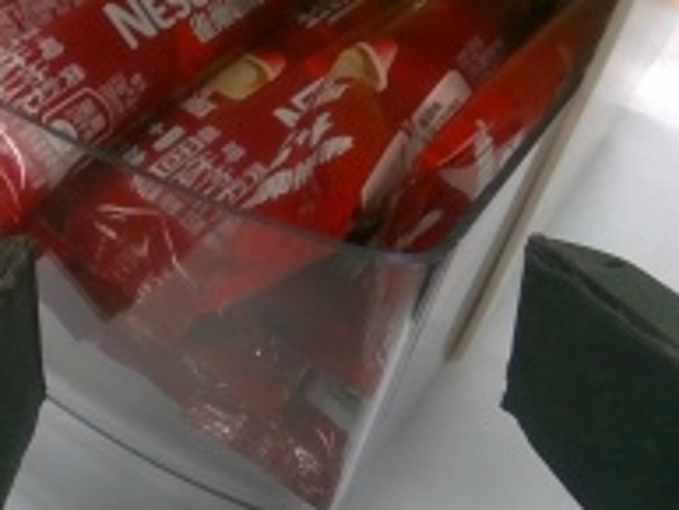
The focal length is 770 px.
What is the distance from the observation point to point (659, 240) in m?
0.219

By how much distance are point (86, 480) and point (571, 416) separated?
0.090 meters

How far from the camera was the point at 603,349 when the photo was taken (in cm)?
8.7

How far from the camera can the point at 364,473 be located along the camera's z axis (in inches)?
6.03

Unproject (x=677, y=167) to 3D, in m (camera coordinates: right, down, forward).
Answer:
(0.098, -0.026, 0.246)

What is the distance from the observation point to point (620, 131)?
25.4 cm

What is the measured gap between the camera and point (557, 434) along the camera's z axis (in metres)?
0.095

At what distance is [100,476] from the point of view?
5.53 inches

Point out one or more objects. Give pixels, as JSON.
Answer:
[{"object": "clear drawer", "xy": [233, 163]}]

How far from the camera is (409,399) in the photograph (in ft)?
0.548

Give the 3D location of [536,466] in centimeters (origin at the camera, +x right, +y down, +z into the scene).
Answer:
(3.8, 4.2, 16.3)

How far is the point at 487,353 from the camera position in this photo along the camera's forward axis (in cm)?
18.0
